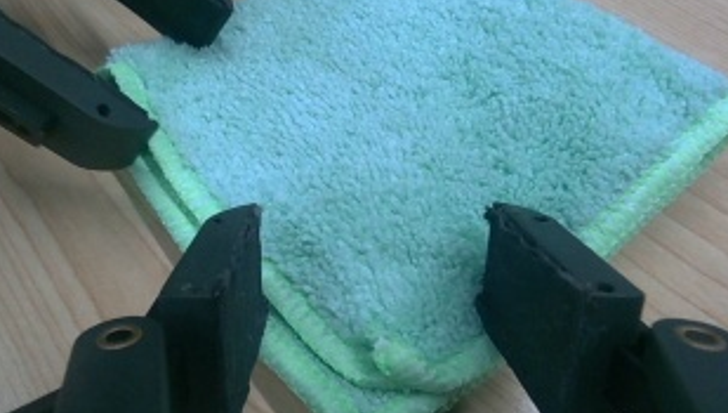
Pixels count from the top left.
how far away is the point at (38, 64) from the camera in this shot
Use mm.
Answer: Looks like 99 millimeters.
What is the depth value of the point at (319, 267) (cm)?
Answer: About 9.5 centimeters from the camera.
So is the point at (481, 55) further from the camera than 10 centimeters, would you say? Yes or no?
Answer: Yes
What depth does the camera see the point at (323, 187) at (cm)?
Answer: I'd estimate 10.4 centimeters.
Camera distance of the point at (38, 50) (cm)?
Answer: Maybe 10.0 centimeters.
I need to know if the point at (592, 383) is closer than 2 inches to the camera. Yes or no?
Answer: No
